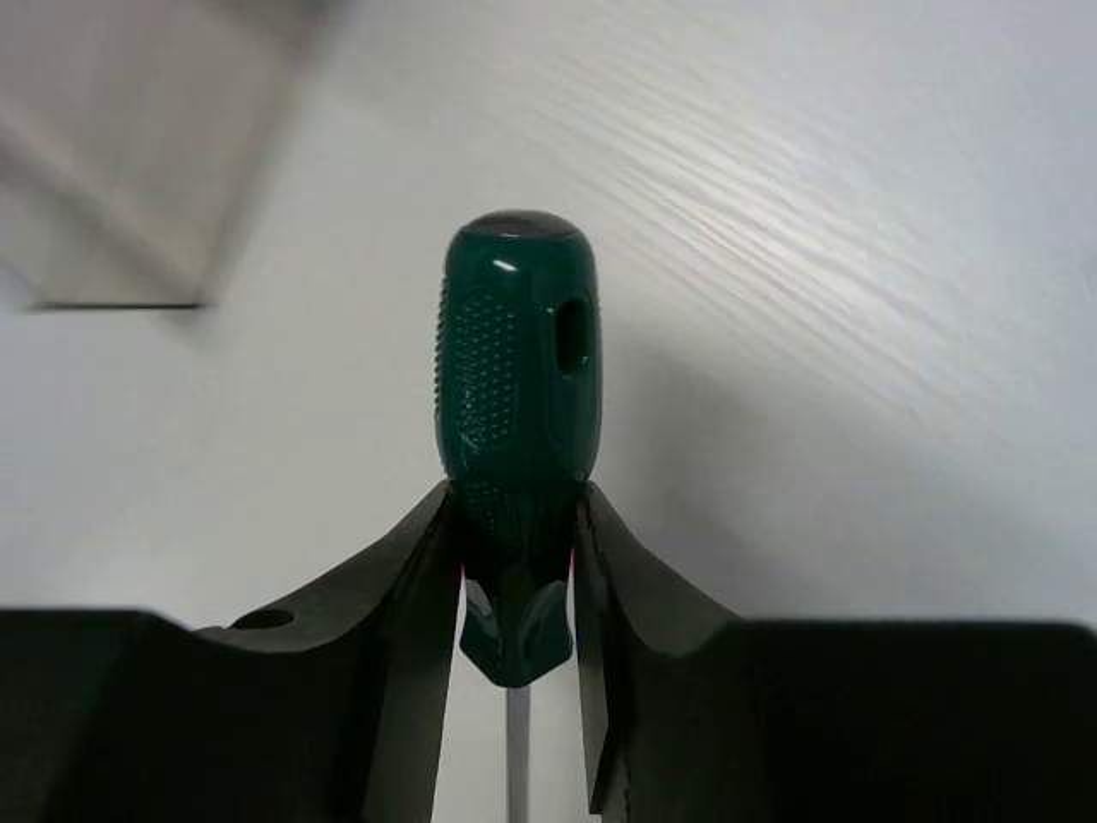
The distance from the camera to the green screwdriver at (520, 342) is 11.4 cm.
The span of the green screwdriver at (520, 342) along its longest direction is 9.9 cm.
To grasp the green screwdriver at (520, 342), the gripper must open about 3.0 cm.
